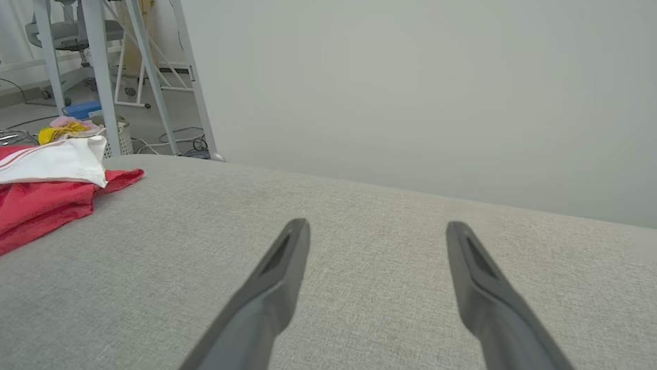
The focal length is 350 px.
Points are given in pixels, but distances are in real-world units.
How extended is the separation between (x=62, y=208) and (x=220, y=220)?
184 millimetres

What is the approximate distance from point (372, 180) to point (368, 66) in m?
0.23

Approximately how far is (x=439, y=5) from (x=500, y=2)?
8.9 centimetres

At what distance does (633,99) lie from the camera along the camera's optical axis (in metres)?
0.46

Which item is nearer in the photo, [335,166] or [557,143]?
[557,143]

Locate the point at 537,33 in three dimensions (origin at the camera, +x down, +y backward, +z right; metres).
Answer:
(-0.223, -0.478, 0.306)

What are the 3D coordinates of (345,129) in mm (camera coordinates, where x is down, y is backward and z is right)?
(-113, -705, 36)

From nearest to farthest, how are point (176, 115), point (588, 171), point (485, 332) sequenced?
1. point (485, 332)
2. point (588, 171)
3. point (176, 115)

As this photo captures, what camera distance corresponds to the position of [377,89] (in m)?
0.63

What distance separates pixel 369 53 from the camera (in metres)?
0.61

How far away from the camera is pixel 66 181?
426mm

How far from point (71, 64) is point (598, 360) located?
3.63 metres

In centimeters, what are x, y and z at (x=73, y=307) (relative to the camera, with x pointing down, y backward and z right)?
(10.2, -29.8, -21.1)

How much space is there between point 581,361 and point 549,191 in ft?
1.43

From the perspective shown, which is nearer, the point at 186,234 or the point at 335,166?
the point at 186,234

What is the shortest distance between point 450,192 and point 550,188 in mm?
175

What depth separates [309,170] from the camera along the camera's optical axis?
0.80 m

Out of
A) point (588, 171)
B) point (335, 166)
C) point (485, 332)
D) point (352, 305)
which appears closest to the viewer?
point (485, 332)

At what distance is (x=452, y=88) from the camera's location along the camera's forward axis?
0.57m

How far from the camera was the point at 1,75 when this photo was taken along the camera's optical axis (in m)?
2.58

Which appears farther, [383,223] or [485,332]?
[383,223]

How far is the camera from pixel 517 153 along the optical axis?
1.858ft

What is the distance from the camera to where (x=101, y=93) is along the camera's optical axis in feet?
3.98
